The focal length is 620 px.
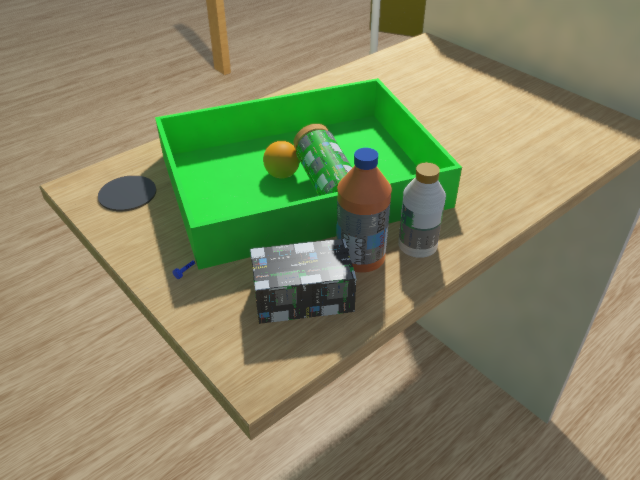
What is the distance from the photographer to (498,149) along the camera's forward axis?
1.08 meters

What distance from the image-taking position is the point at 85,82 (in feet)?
10.76

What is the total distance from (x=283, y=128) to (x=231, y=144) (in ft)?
0.32

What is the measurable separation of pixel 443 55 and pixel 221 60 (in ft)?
7.06

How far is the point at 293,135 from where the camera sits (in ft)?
3.64

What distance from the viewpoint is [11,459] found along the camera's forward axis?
1.66 m

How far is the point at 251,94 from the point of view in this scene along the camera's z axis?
3.17m

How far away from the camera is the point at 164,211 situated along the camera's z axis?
95.1 cm

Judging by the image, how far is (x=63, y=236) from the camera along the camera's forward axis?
7.693ft

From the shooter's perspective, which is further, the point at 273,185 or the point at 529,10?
the point at 529,10

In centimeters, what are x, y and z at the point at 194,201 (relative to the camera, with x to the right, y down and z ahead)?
(-19.5, -6.0, 96.4)

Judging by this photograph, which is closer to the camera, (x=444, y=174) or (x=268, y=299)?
(x=268, y=299)

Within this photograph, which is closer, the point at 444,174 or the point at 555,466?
the point at 444,174

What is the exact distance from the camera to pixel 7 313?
2.05 m

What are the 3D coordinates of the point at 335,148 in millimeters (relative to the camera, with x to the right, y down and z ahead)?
(23, -137, 927)

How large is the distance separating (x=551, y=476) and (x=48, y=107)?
275.3 cm

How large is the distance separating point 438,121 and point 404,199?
37.4 cm
